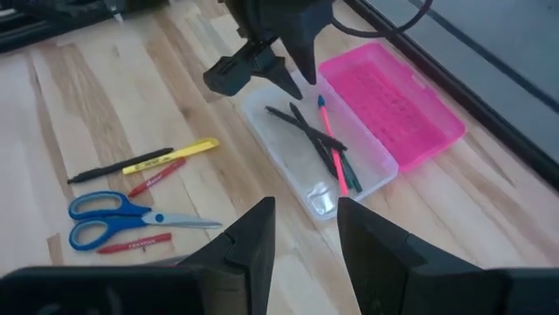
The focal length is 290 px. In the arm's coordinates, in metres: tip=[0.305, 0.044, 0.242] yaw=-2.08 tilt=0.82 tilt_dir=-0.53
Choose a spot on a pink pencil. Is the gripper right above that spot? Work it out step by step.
Pink pencil: pixel (320, 99)
Going straight down, the gripper lands at: (283, 272)
Offset right in the image ≈ 0.060 m
Offset up in the image ≈ 0.254 m
Image right, in the arm's axes = (cos(yaw), sin(yaw)) = (cos(-2.08), sin(-2.08)) = (-0.487, -0.873)
Image up, in the arm's axes = (-sin(yaw), cos(yaw)) = (0.873, -0.487)
Move = offset right · image right + offset up · image up = 0.060 · (-0.487, -0.873) + 0.254 · (0.873, -0.487) = (0.193, -0.176) m
Goal = tip + move = (0.305, 0.044) + (0.193, -0.176) = (0.498, -0.132) m
Distance to move = √(0.193² + (-0.176)²) = 0.261 m
Lined up (within 0.02 m)? 0.261 ≥ 0.02, so no
